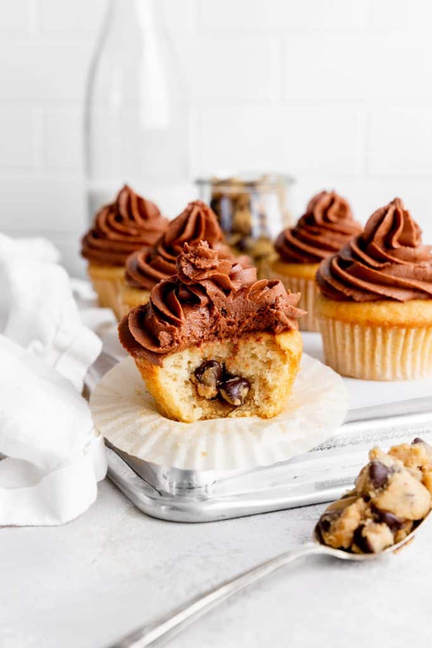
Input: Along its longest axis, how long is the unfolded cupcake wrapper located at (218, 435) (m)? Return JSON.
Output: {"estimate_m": 0.109}
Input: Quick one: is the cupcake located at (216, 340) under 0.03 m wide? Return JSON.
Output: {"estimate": false}
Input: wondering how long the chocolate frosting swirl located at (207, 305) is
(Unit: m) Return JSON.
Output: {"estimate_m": 0.082}
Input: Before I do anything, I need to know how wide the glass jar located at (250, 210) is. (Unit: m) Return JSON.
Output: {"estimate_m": 0.065}
